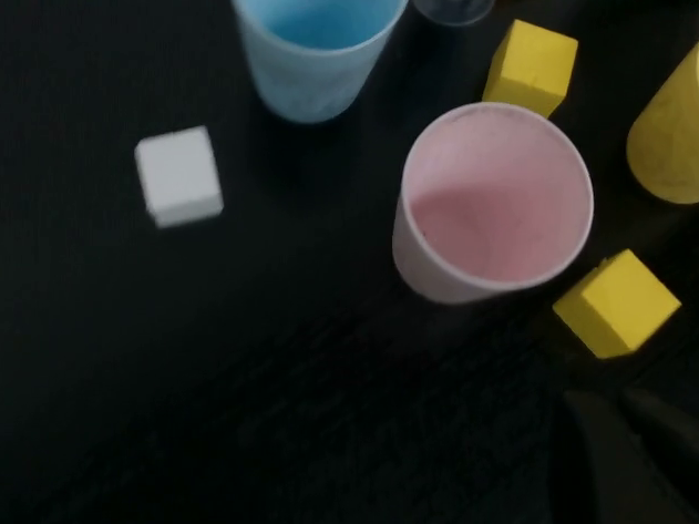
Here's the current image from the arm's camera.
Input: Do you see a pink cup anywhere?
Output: yes
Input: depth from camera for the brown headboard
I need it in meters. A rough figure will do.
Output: I can't see the brown headboard here.
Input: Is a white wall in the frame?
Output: no
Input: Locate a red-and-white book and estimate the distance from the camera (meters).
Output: I don't see a red-and-white book.
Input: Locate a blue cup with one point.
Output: x=314, y=52
